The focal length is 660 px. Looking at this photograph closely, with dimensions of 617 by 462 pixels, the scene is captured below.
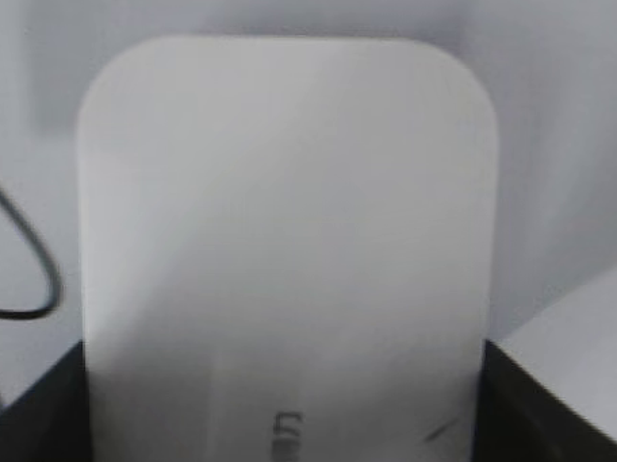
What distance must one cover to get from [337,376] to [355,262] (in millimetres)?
18

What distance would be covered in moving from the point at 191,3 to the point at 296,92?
27mm

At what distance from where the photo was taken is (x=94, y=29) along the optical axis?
0.107m

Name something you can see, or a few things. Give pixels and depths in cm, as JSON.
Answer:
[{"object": "eraser", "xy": [284, 291], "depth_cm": 9.7}]

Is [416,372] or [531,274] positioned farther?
[531,274]

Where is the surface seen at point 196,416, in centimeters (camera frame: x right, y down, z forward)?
(-1.7, 2.8, 10.0)

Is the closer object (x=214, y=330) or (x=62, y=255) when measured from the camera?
(x=214, y=330)

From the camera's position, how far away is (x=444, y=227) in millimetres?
97

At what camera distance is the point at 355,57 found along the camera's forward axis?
9.3 centimetres

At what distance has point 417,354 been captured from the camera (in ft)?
0.329

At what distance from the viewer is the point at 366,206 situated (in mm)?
96

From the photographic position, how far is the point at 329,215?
96 millimetres

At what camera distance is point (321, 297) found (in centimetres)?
9.8

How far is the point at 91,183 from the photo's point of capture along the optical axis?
0.094 m

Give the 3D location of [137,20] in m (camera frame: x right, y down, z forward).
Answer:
(-0.028, -0.034, 0.107)

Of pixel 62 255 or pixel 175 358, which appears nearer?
pixel 175 358

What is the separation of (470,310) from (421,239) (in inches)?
0.52

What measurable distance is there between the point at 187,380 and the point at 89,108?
4.2 centimetres
